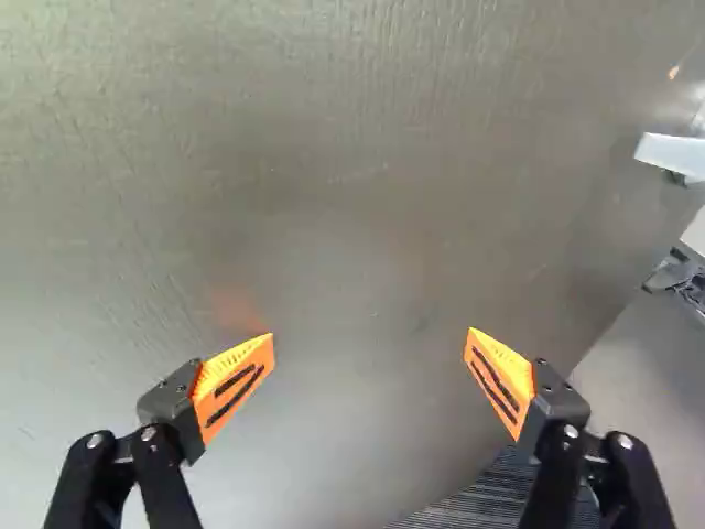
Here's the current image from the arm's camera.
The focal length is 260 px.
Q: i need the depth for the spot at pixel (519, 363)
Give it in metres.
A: 0.14
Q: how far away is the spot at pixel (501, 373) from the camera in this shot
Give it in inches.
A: 5
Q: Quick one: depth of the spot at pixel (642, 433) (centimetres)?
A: 77
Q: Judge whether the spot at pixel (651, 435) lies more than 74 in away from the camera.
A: Nope.
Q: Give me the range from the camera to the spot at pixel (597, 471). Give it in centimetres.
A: 10
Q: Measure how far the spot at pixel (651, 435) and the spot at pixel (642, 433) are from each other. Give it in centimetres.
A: 2
